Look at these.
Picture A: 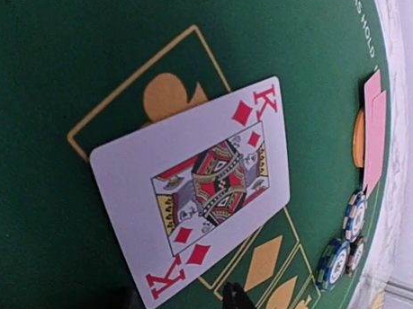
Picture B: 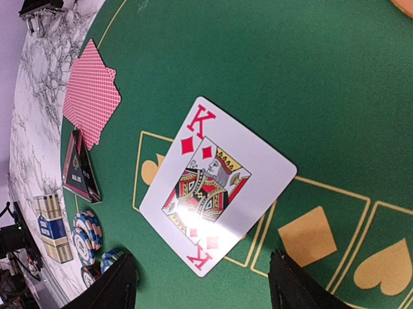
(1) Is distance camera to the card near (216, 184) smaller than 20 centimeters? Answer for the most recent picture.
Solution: yes
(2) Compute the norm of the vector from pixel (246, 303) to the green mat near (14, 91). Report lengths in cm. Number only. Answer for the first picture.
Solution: 8.3
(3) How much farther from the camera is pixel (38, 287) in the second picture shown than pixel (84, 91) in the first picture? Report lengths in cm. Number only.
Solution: 39.3
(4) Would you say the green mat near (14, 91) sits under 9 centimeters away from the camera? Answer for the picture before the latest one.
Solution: yes
